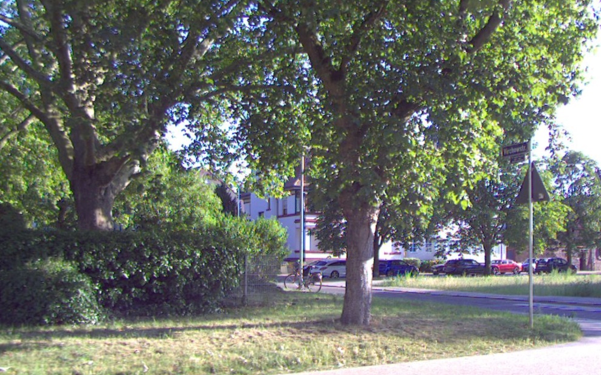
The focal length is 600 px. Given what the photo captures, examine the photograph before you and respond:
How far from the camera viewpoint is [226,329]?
860 cm

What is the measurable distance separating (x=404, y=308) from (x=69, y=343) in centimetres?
721

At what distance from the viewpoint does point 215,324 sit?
8.97 meters

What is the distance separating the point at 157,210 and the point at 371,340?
1532 cm

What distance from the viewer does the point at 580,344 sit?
8938 millimetres

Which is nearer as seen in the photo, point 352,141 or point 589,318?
point 352,141

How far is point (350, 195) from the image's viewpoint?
32.0ft

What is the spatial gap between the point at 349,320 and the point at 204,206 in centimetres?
1227

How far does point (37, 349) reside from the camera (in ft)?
22.2

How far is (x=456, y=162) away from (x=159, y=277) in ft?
19.1

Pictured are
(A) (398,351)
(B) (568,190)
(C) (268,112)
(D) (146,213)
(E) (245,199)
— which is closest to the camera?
(A) (398,351)

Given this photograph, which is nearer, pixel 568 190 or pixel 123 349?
pixel 123 349

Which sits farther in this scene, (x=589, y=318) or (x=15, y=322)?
(x=589, y=318)

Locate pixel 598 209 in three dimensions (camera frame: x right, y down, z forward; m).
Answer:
(24.84, 1.76, 50.11)

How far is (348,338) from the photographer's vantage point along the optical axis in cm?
818

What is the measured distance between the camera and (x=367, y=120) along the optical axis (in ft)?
33.2

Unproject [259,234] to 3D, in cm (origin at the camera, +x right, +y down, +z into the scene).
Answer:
(-130, 144, 1887)

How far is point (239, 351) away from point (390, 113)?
4199mm

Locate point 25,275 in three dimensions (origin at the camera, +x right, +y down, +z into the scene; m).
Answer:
(-4.15, 1.28, 8.93)

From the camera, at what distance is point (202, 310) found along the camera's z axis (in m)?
11.0

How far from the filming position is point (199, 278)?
1128cm

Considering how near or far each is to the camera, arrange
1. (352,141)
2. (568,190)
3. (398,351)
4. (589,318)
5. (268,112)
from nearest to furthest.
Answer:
(398,351) → (352,141) → (268,112) → (589,318) → (568,190)

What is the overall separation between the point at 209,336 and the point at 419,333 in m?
3.25
